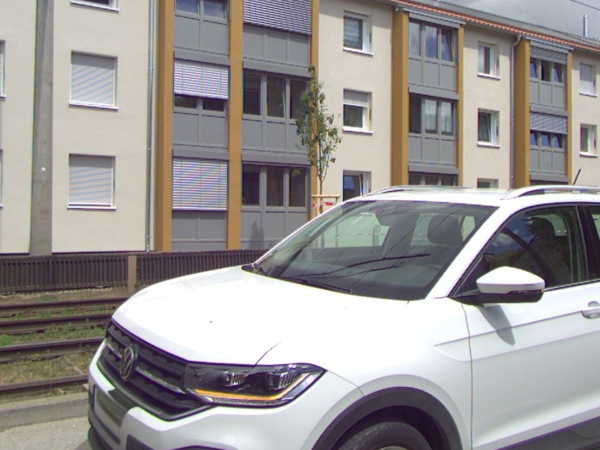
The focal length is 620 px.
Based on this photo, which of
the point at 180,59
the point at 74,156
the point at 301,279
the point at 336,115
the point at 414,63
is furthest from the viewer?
the point at 414,63

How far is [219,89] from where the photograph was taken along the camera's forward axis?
17.7 meters

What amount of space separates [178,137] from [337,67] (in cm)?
658

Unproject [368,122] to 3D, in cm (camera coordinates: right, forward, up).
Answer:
(233, 2175, 345)

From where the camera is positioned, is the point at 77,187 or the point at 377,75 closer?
the point at 77,187

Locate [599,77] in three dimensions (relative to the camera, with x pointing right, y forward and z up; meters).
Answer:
(13.69, 29.98, 6.59)

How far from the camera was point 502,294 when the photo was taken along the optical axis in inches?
111

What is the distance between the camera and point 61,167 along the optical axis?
15.5 meters

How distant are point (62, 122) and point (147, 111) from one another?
2430 mm

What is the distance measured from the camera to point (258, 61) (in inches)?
722

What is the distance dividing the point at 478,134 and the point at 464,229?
23821 mm

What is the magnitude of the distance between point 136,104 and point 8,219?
15.1 ft

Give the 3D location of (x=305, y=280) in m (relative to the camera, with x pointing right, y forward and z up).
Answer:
(0.02, 3.11, -0.27)

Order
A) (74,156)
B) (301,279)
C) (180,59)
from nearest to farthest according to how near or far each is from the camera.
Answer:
(301,279)
(74,156)
(180,59)

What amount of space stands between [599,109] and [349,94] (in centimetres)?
1470

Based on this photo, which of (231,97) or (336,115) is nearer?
(231,97)

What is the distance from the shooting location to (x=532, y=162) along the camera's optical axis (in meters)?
26.4

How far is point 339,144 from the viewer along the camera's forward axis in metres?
21.0

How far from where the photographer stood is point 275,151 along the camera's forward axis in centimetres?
1898

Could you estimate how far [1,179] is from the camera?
14639 millimetres

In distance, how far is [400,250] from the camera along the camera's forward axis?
15.0 feet

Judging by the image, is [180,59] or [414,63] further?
[414,63]

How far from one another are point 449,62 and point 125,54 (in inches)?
493
